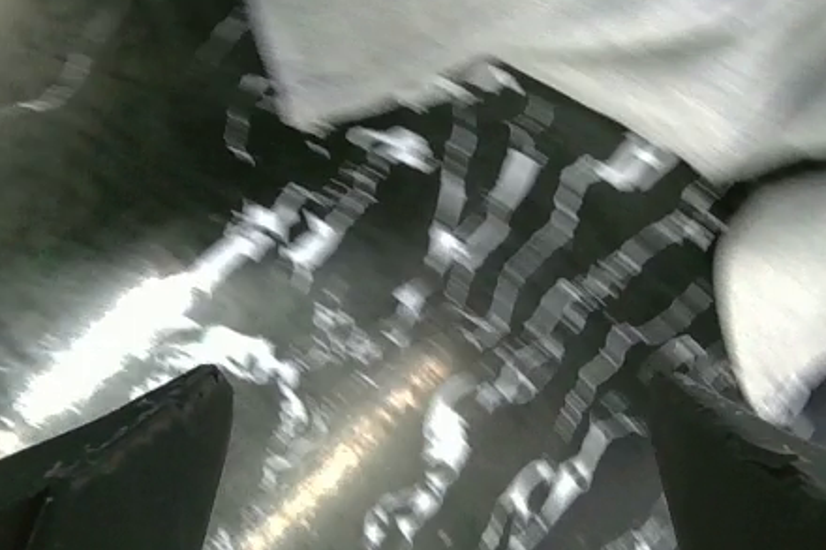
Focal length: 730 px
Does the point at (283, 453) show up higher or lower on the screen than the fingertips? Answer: lower
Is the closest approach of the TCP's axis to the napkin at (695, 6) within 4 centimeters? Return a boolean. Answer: false
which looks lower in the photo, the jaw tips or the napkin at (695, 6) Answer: the jaw tips
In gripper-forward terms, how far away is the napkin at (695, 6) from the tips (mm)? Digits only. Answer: 112
